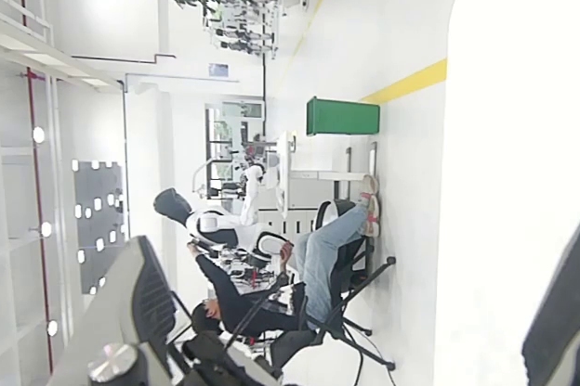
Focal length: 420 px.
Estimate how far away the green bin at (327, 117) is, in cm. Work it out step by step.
Real size: about 47.3 cm
Edges: (307, 116), (379, 116)
Size in pixels = 379 - 307 = 72 px
Distance from the camera = focal length * real size / size in pixels = 420 * 47.3 / 72 = 275.9 cm
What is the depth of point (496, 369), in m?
0.389
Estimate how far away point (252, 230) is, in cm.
299.3
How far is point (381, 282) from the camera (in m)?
2.755
